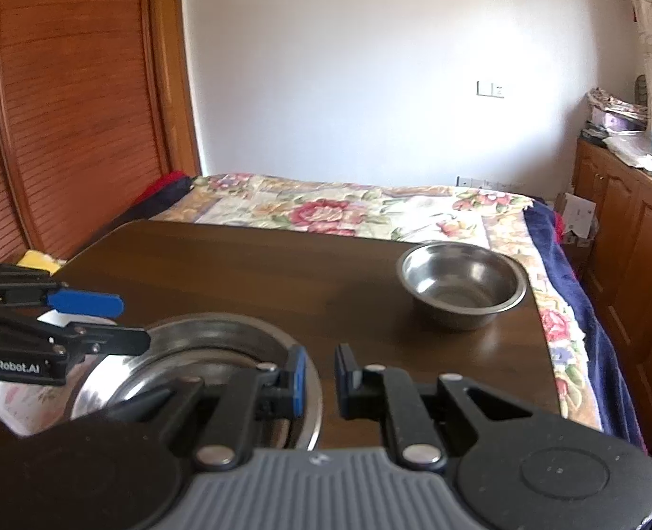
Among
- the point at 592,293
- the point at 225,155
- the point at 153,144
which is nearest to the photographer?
the point at 153,144

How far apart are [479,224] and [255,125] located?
5.421 feet

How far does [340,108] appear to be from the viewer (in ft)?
6.46

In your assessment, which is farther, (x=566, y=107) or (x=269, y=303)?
(x=566, y=107)

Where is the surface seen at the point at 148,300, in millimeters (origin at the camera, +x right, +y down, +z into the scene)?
(-210, 41, 375)

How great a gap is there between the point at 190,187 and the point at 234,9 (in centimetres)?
137.8

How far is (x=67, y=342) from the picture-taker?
5.81 inches

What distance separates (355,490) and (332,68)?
2.17 meters

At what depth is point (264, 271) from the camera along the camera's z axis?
0.42m

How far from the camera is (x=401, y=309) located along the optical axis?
1.126ft

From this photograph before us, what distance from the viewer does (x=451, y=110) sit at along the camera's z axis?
1.78 meters

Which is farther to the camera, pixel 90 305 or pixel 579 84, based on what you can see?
pixel 579 84

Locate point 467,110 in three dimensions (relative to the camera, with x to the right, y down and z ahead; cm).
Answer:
(81.1, -88.7, 175.4)

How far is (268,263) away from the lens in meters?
0.43

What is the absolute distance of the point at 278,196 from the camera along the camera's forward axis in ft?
4.53

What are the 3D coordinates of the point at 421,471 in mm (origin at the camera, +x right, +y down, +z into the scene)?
(17, 36, 52)

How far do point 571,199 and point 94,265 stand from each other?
81.62 inches

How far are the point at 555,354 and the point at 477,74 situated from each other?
5.490ft

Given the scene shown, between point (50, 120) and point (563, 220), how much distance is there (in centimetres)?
233.0

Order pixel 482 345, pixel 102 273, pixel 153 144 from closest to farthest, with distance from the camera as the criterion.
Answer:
pixel 482 345 → pixel 102 273 → pixel 153 144

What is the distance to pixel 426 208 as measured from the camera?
121.3cm

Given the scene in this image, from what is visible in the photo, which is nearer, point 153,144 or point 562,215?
point 153,144

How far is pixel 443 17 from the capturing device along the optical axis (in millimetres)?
1513
